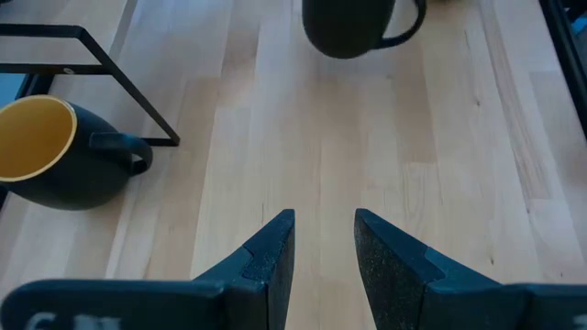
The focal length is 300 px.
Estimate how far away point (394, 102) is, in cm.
39.0
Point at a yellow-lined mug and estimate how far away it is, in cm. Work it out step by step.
Position in the image: (68, 166)
Edge pixels: (48, 205), (86, 110)
Size in the image = sqrt((86 - 48)**2 + (205 - 110)**2) = 102 px
Physical size ~ 9.8 cm
Distance from the camera = focal length * physical size / size in the image = 300 * 9.8 / 102 = 28.8 cm
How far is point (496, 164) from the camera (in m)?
0.354
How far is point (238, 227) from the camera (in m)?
0.334
